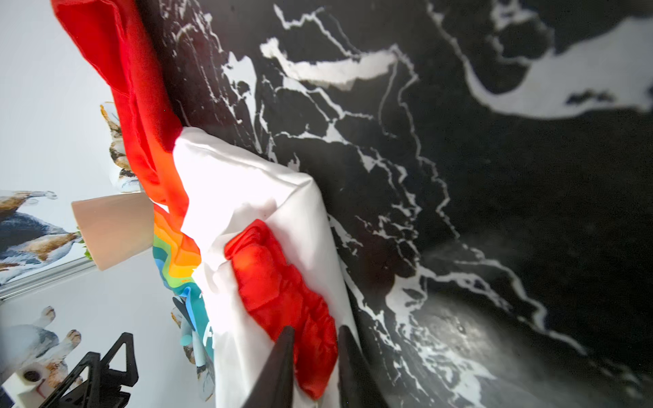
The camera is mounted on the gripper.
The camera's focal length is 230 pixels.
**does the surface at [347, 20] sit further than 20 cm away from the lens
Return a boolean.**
False

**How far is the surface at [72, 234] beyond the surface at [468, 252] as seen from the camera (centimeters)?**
58.9 cm.

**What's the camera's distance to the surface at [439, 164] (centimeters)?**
7.1 cm.

